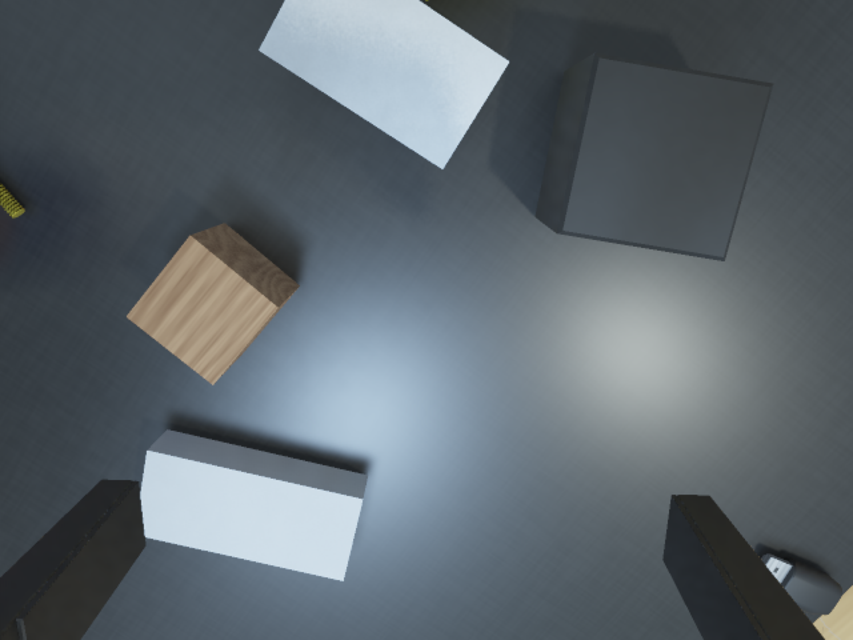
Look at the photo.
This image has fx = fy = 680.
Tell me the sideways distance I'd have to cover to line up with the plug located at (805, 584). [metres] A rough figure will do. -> Maybe 0.14 m to the right.
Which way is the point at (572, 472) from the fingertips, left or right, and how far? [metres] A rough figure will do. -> Roughly 0.06 m to the right for the point at (572, 472).
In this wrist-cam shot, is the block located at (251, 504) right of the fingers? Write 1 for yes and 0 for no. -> 0
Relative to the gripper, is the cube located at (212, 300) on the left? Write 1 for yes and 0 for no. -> 1
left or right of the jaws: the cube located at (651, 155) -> My answer: right.
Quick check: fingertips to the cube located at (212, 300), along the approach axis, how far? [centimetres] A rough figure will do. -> 10 cm from the fingertips.
